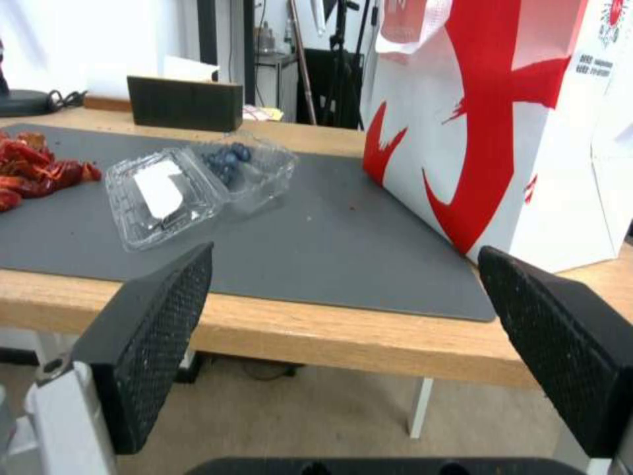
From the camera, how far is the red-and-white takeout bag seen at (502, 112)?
293 mm
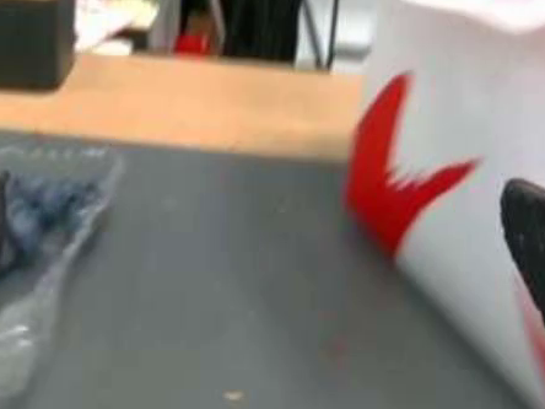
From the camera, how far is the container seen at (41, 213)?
374 mm
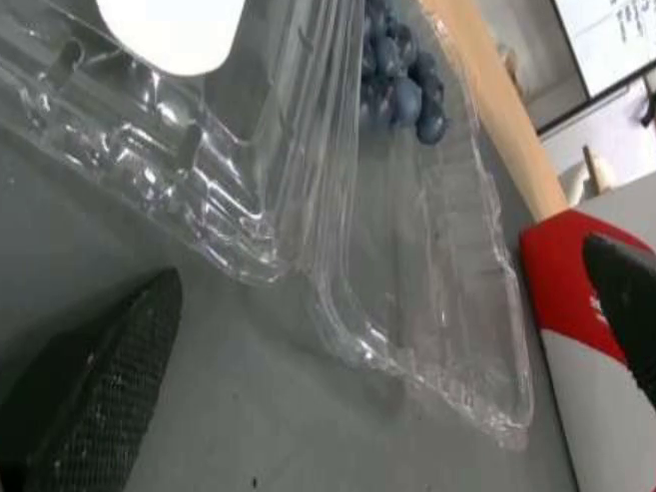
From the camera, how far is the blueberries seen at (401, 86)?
227 mm
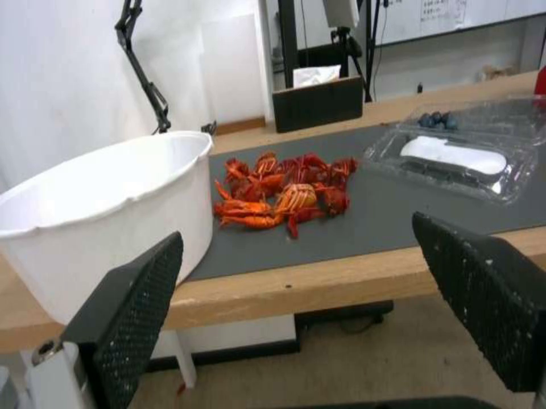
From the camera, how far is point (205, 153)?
282 mm
